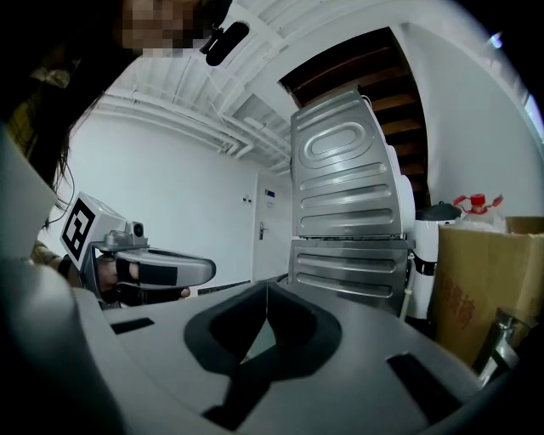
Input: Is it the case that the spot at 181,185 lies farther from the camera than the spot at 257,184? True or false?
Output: False.
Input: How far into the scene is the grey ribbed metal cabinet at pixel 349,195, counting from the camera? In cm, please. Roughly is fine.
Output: ~46 cm.
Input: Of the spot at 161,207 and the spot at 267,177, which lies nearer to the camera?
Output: The spot at 161,207.
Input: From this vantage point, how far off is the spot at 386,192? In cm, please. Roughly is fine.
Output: ~36 cm.
